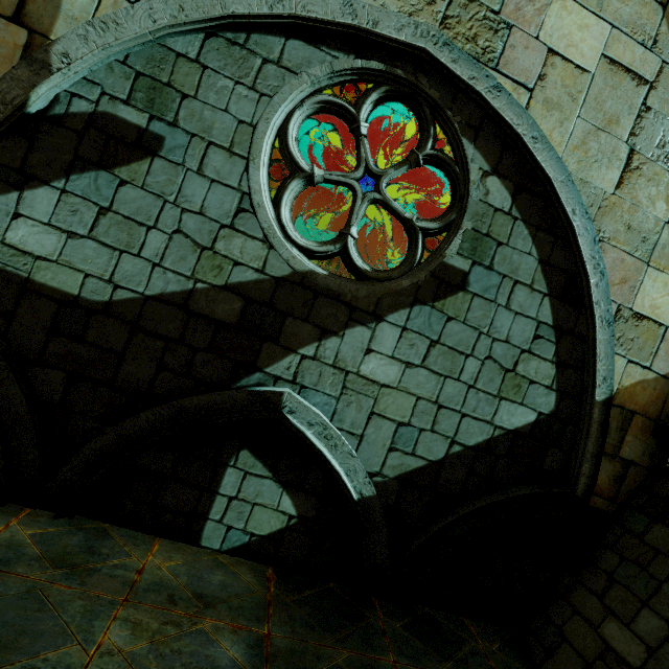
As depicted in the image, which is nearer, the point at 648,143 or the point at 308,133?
the point at 648,143

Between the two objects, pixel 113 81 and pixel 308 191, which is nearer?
pixel 113 81

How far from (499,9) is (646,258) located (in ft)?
13.0

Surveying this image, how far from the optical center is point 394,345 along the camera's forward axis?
4449 millimetres

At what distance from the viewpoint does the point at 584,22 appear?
4.52 m

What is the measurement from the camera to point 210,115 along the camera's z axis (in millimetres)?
3977

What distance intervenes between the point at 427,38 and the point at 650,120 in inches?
135

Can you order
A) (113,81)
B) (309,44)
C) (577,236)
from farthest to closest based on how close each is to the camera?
(577,236), (309,44), (113,81)

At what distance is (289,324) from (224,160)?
2.12 metres

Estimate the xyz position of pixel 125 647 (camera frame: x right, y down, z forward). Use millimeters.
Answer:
(-1723, 2587, 2764)

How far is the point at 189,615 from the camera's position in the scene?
3.23 meters

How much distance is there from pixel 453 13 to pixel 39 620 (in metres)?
7.67

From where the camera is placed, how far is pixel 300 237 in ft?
14.2

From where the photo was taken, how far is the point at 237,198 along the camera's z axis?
4066mm

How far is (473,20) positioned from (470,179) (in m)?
1.97

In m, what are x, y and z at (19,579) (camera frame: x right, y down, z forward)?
(-2.80, 2.17, 2.97)

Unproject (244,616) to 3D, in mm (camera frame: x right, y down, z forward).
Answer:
(-929, 2895, 3438)

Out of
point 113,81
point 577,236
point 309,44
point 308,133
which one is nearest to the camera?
point 113,81

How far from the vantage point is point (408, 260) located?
14.8 ft

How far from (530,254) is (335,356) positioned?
10.1ft

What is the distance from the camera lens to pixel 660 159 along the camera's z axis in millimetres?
4793

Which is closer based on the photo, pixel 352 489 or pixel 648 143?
pixel 352 489

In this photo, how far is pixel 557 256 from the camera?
472 centimetres
